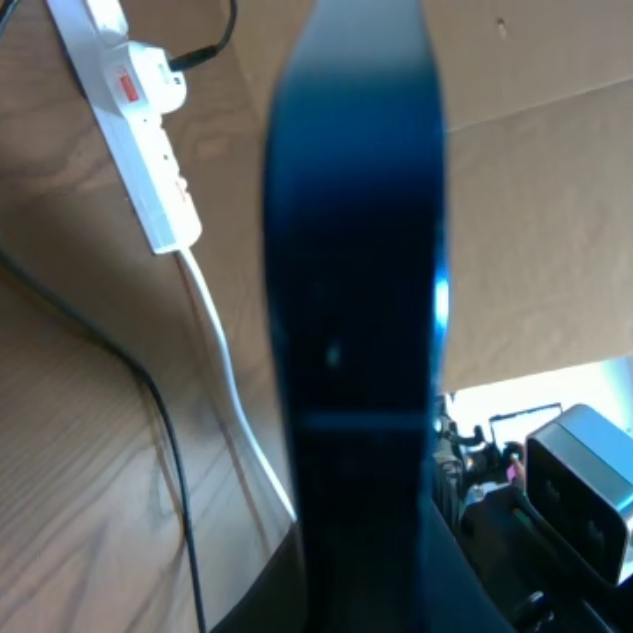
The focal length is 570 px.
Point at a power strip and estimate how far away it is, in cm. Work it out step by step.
Location: (134, 88)
Edges: (102, 130), (185, 95)
Apparent size = √((185 − 102)² + (130 − 95)²) = 90 px
Actual size ≈ 6.5 cm
Distance from the camera = focal length × actual size / apparent size = 570 × 6.5 / 90 = 41.2 cm
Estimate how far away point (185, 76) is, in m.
0.609
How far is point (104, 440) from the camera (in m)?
0.352
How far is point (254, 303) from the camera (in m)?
0.658
